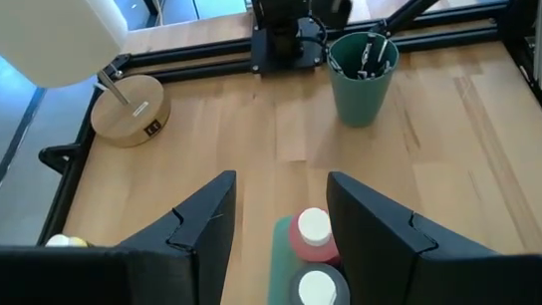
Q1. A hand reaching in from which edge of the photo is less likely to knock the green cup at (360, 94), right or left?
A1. Left.

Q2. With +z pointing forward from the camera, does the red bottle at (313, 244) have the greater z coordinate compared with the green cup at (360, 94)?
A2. No.

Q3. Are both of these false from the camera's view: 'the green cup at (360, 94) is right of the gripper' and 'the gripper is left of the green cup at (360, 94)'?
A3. No.

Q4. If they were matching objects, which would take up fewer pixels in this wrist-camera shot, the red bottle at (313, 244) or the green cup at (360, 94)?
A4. The green cup.

